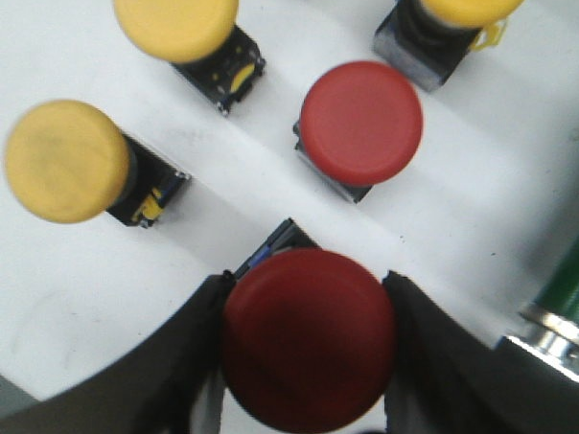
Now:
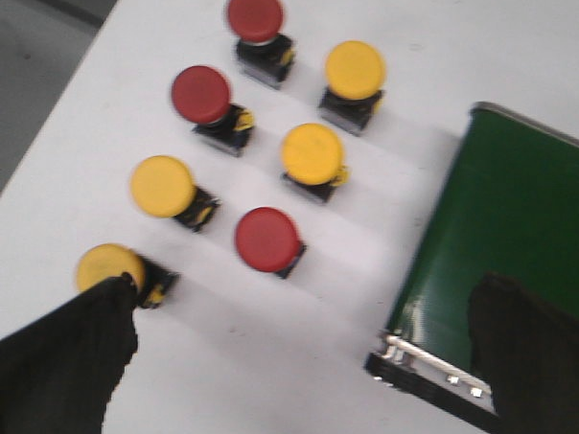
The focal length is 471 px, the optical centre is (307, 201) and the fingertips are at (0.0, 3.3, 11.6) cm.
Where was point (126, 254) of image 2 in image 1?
[101, 123]
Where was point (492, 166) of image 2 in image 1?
out of view
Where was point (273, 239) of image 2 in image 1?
[377, 121]
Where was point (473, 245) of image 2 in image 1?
out of view
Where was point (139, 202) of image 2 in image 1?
[130, 29]
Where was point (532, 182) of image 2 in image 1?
out of view
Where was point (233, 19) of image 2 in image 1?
out of view
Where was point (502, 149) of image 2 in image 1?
out of view
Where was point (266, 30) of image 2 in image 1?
out of view
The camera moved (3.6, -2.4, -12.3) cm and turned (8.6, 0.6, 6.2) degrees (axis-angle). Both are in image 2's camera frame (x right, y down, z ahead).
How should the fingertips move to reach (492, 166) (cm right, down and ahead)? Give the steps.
Match in image 1: out of view, so can't triangulate
Depth ≈ 28.2 cm
Right of the camera = (x − centre x) × depth / focal length = (492 − 307) × 28.2 / 471 = 11.1 cm
Down from the camera = (y − centre y) × depth / focal length = (166 − 201) × 28.2 / 471 = -2.1 cm
Offset = (right, down, depth) − fingertips = (11.1, -2.1, 28.2) − (0.0, 3.3, 11.6) = (11.1, -5.4, 16.6) cm
Would closing now pinch that exact spot? no
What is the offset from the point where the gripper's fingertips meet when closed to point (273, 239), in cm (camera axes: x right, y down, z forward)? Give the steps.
Match in image 1: (377, 121)
Lens distortion: small
Without the rotation = (377, 121) rotated by (-8.6, -0.6, -6.2) degrees = (366, 186)
Shift in x = 366 − 273 = 93 px
Pixels from centre = 366 − 307 = 59 px
Depth = (focal length × move right − pixels from centre × move ahead) / shift = (471 × 3.6 − 59 × (-12.3)) / 93 = (1695.6 − (-725.7)) / 93 = 2421.3 / 93 = 26.0 cm
Right of the camera = (x − centre x) × depth / focal length = (273 − 307) × 26.0 / 471 = -1.9 cm
Down from the camera = (y − centre y) × depth / focal length = (239 − 201) × 26.0 / 471 = 2.1 cm
Offset = (right, down, depth) − fingertips = (-1.9, 2.1, 26.0) − (0.0, 3.3, 11.6) = (-1.9, -1.2, 14.4) cm
Would closing now pinch that exact spot? no
